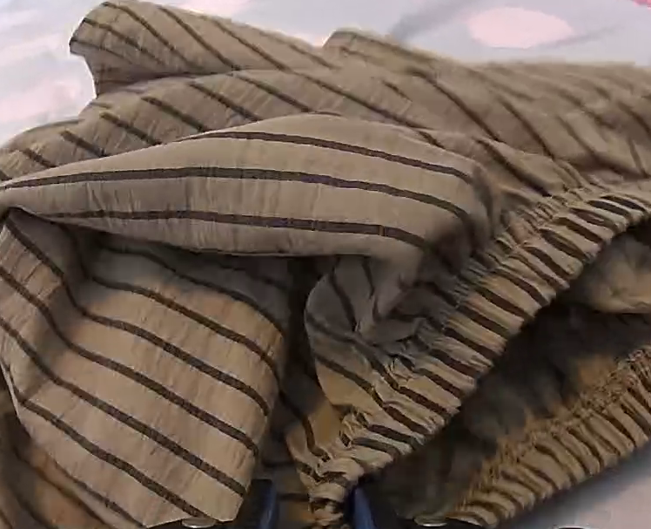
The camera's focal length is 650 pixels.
Quick one: depth of the spot at (157, 67)?
=> About 11.2 inches
Compare the depth of the spot at (497, 440) and the spot at (165, 116); which is closer to the camera?
=> The spot at (497, 440)
Camera-to-spot at (85, 228) range?
=> About 7.0 inches
distance camera the spot at (438, 84)
=> About 9.0 inches
distance the spot at (555, 478) and the spot at (641, 454)
=> About 1.7 inches
What's the distance to the spot at (641, 454) from the camera position?
=> About 7.1 inches
Report the depth value at the spot at (555, 478).
=> About 6.3 inches
If I drew a straight line from the spot at (438, 84) to the spot at (497, 440), how long would it be?
=> About 5.0 inches
